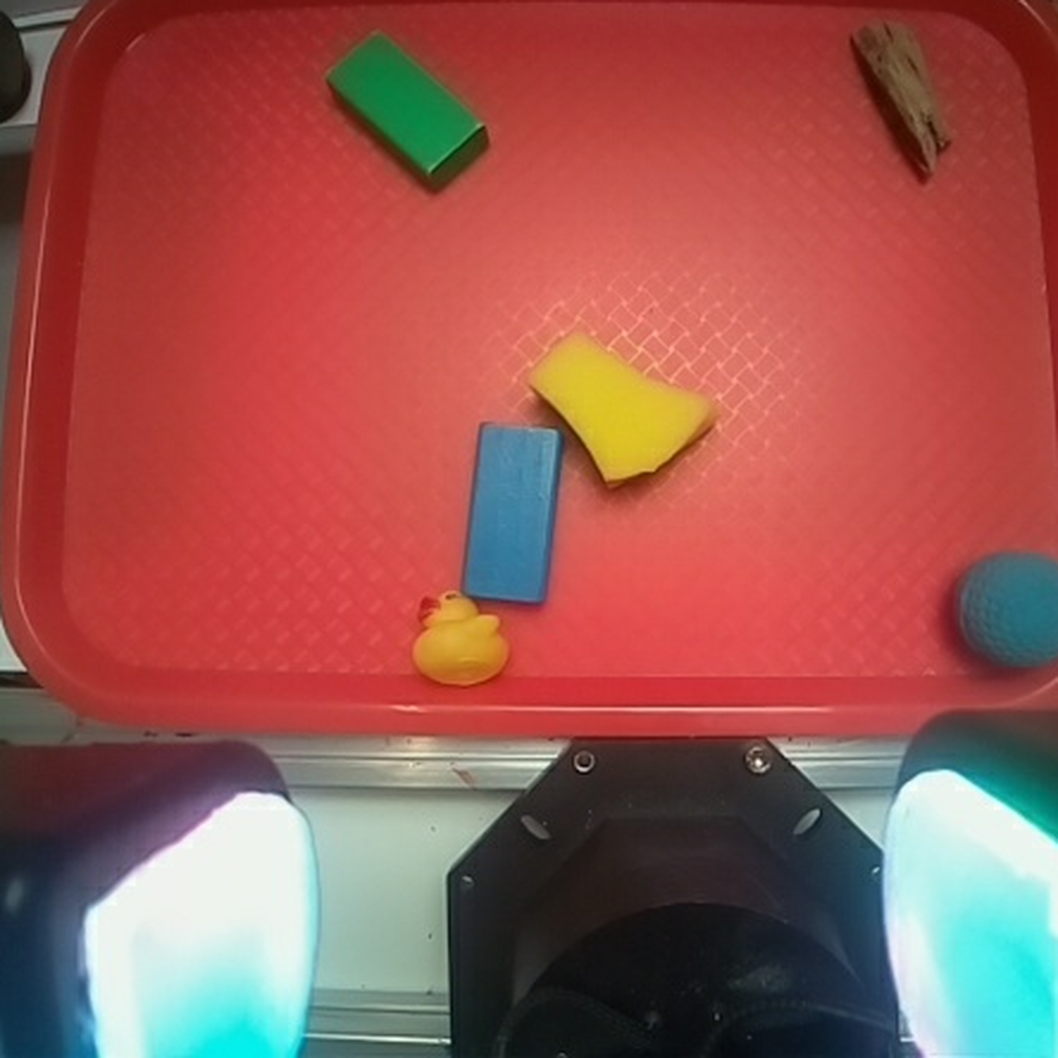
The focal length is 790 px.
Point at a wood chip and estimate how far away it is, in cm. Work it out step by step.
Location: (904, 96)
Opposite edges: (874, 23), (938, 156)
Apparent size = sqrt((938 - 874)^2 + (156 - 23)^2) = 148 px
Physical size ≈ 6.0 cm
Depth = focal length * physical size / apparent size = 790 * 6.0 / 148 = 32.0 cm
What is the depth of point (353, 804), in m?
0.301
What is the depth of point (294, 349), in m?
0.310
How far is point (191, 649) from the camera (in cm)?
29.9
